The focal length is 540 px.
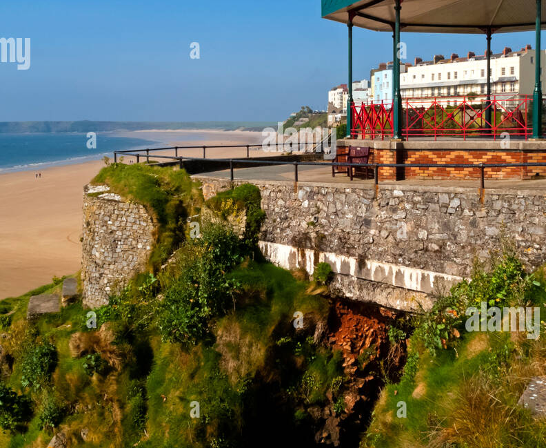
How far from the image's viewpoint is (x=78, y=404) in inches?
464

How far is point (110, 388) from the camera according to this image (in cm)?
1125

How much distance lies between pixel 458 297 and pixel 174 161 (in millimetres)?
9429

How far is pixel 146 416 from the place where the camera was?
1066 centimetres

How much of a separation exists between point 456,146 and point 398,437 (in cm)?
650

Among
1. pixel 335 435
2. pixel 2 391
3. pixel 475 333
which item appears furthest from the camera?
pixel 2 391

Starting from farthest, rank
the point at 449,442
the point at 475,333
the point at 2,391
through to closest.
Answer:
1. the point at 2,391
2. the point at 475,333
3. the point at 449,442

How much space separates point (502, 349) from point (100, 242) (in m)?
9.90

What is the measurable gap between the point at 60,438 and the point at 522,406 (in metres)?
10.2

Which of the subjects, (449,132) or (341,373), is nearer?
(341,373)

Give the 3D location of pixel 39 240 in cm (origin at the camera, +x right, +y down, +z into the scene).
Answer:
(-1414, 93, 3372)

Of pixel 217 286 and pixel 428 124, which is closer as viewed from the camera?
pixel 217 286

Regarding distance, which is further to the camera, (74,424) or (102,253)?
(102,253)

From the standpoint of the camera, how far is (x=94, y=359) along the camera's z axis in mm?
11614

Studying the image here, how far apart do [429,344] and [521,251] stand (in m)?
2.12

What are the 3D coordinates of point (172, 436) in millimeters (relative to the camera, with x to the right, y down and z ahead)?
(-1716, 3638, 9794)

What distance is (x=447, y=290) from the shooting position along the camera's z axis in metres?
9.31

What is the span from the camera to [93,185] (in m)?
14.4

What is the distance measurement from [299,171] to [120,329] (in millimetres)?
6592

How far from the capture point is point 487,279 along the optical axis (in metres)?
8.63

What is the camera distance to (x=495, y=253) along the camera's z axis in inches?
348

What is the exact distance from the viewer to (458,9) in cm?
1574

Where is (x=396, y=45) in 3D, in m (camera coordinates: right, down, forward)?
(2.92, -4.22, 12.33)
